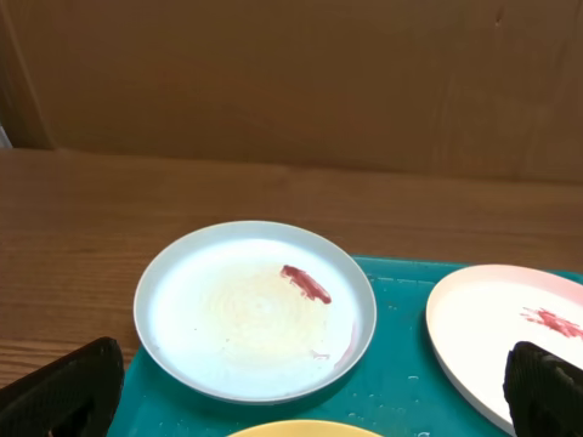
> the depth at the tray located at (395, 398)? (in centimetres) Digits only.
26.8
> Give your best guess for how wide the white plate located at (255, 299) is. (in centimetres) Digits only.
18.0
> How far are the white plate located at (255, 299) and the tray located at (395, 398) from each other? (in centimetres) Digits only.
13.3
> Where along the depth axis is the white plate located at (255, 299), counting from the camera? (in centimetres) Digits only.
32.9
